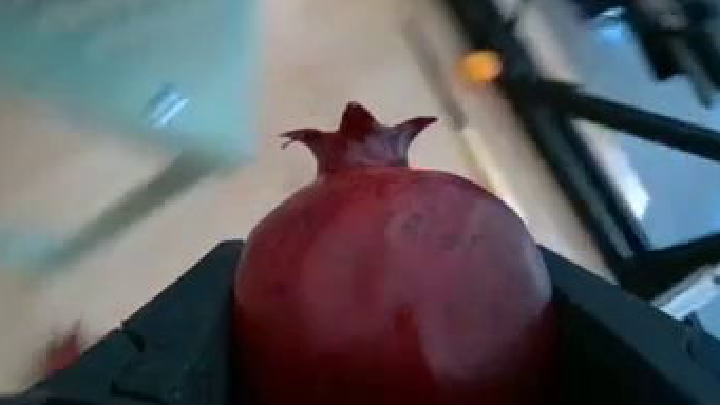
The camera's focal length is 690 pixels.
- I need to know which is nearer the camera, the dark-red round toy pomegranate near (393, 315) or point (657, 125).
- The dark-red round toy pomegranate near (393, 315) is the nearer one.
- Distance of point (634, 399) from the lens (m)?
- Roughly 0.073 m.
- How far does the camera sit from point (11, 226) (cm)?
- Roughly 31.2 cm from the viewpoint.
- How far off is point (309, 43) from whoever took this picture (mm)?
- 501 mm from the camera.
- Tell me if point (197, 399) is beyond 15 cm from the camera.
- no
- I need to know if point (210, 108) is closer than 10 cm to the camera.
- no
